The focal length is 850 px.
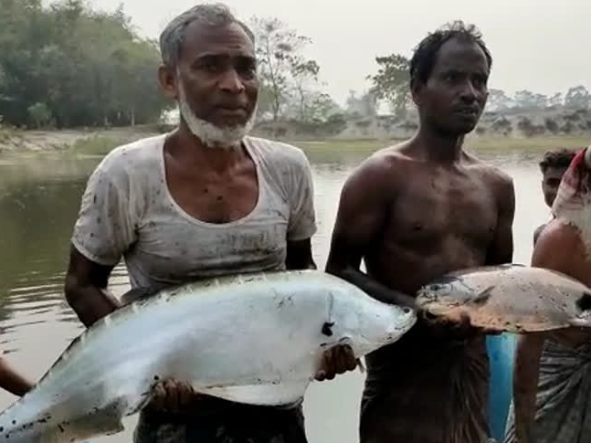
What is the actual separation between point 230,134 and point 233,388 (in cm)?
72

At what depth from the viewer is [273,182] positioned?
2.47 m

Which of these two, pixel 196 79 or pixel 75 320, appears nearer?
pixel 196 79

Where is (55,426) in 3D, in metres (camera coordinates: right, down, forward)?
(-0.57, 0.49, 2.04)

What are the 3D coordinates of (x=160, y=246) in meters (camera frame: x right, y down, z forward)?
(-0.37, 0.07, 2.36)

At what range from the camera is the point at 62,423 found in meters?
2.04

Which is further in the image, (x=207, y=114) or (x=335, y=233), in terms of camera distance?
(x=335, y=233)

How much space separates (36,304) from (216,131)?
27.2 ft

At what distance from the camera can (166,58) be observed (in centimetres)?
250

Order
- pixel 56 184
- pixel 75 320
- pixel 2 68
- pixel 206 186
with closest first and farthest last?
pixel 206 186 → pixel 75 320 → pixel 56 184 → pixel 2 68

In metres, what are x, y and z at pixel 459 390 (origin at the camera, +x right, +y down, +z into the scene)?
(0.59, 0.61, 3.05)

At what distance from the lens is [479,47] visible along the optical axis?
10.2ft

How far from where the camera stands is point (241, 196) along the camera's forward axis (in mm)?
2427

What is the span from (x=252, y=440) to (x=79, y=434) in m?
0.56

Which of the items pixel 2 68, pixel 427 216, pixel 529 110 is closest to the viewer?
pixel 427 216

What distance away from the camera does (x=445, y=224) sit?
3.01 meters

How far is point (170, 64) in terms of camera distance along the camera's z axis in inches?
97.9

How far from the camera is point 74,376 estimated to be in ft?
6.74

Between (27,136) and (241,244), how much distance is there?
3775 centimetres

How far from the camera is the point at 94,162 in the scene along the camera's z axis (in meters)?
32.5

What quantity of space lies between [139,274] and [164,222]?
0.65 ft

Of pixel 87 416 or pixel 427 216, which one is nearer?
pixel 87 416

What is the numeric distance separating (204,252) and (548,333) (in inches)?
55.5
